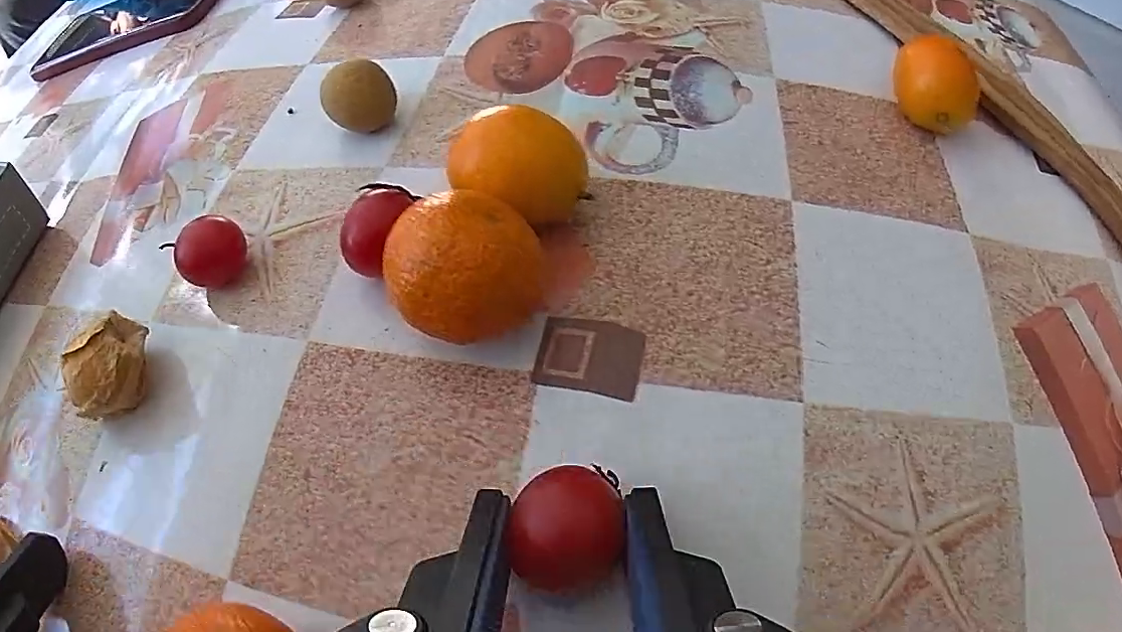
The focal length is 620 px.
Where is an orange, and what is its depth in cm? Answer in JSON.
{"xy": [462, 263], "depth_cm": 13.1}
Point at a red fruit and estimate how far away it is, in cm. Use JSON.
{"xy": [211, 249], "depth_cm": 15.6}
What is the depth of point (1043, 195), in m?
0.17
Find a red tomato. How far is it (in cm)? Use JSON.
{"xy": [563, 530], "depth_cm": 10.9}
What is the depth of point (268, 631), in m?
0.10
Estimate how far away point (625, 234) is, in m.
0.17
